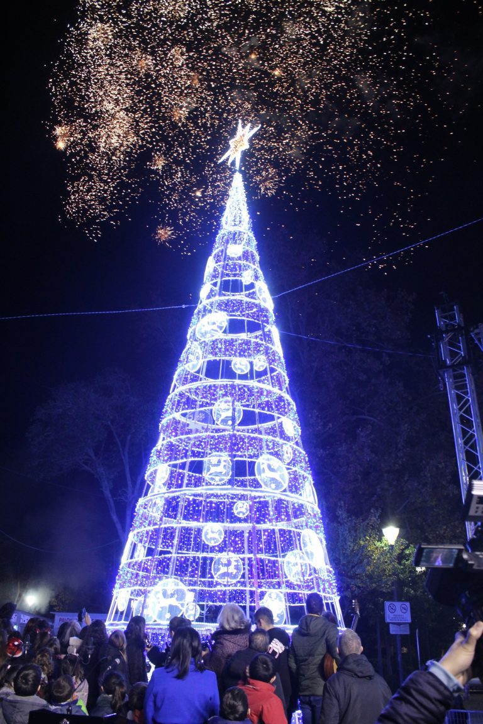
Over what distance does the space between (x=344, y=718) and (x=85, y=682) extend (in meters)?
2.89

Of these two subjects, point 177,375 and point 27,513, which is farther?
point 27,513

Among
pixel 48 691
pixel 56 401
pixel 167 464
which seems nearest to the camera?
pixel 48 691

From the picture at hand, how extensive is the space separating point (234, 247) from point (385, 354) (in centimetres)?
984

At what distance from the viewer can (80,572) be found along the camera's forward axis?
84.6 ft

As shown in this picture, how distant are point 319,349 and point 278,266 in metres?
3.72

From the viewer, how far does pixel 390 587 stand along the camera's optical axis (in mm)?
14891

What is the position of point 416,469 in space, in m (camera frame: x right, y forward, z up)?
(5.60, 18.52, -3.43)

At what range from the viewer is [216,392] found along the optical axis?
11617 mm

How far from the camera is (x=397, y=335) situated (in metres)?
20.1

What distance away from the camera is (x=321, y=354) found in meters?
19.9

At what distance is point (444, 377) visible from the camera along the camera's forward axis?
1382 cm

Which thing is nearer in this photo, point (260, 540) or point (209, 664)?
point (209, 664)

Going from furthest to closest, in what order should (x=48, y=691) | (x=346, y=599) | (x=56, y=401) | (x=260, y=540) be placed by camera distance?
(x=56, y=401) > (x=346, y=599) > (x=260, y=540) > (x=48, y=691)

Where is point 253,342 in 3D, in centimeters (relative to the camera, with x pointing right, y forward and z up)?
(23, 1159, 38)

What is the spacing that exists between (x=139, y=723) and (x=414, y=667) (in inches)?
489

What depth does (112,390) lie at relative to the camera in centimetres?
2209

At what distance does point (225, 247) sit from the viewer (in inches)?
475

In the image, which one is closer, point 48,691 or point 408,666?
point 48,691

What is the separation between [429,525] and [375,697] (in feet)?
49.4

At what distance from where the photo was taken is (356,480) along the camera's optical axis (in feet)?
58.7

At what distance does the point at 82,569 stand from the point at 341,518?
566 inches

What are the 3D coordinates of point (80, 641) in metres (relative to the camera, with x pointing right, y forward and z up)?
(-1.83, 6.58, -3.17)
